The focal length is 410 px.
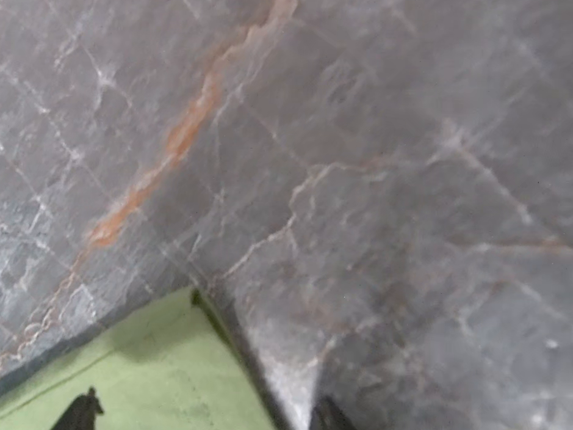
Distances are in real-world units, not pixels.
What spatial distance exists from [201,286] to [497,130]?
70mm

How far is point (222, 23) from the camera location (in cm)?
8.8

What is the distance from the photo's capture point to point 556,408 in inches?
3.62

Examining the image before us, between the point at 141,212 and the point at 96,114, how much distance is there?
27 millimetres

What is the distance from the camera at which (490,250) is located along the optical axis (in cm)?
8.8

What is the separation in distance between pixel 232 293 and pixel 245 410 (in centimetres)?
2.8

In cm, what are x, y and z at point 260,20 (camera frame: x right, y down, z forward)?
(-0.6, -3.9, 8.6)

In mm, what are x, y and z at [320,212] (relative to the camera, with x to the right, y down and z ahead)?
(6, -1, 92)

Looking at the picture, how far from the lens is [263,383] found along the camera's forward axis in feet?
0.340

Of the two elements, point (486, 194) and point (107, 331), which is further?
point (107, 331)

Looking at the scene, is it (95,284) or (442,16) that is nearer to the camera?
(442,16)

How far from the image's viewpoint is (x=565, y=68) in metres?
0.080

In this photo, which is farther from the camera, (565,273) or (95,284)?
(95,284)

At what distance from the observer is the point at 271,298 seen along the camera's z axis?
99 millimetres

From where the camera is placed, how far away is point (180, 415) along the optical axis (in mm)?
109

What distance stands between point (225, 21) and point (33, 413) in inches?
4.89

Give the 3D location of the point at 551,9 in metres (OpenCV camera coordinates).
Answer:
(0.044, -0.033, 0.078)

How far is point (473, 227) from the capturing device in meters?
0.088

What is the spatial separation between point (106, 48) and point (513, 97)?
0.288 ft

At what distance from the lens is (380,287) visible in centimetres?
9.3

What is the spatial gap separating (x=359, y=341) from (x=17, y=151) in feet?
0.333
